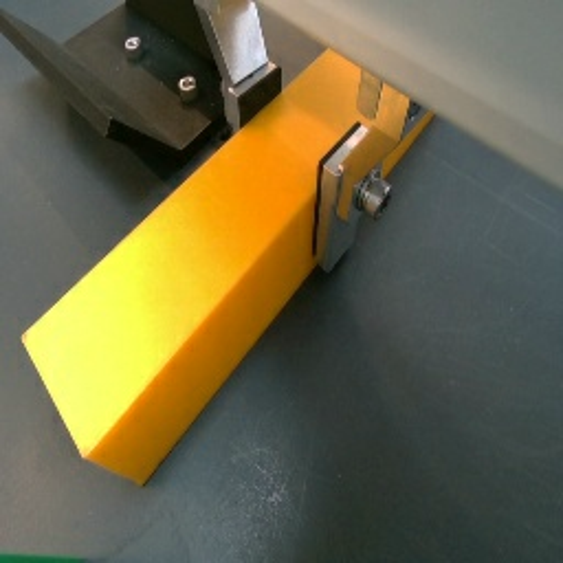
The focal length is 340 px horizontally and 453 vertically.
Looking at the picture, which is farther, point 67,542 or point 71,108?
point 71,108

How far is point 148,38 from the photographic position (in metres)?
0.214

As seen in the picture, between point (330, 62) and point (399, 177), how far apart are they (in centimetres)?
5.3

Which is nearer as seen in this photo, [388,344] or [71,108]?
[388,344]

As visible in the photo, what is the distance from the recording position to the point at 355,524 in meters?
0.108

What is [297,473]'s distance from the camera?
115 mm

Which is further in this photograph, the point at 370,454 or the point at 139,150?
the point at 139,150

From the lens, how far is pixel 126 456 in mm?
98

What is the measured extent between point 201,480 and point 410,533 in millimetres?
68

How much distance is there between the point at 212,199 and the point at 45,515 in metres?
0.097

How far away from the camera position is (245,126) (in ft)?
0.423

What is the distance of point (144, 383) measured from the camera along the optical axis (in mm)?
90

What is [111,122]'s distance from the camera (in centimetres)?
13.7

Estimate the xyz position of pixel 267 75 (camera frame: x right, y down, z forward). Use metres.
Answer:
(-0.003, -0.058, 0.130)

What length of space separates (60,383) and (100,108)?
3.51 inches

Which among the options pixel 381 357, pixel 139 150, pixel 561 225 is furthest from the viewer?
pixel 139 150

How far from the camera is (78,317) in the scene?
99 millimetres

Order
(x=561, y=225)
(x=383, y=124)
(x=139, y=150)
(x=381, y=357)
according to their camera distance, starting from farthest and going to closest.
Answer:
(x=139, y=150), (x=561, y=225), (x=381, y=357), (x=383, y=124)

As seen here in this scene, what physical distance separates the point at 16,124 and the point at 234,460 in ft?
0.640

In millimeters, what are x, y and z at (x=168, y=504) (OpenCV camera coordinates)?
(-35, 55, 113)

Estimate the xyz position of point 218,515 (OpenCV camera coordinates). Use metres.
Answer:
(-0.018, 0.057, 0.111)

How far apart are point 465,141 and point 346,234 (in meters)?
0.092

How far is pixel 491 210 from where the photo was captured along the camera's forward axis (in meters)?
0.156
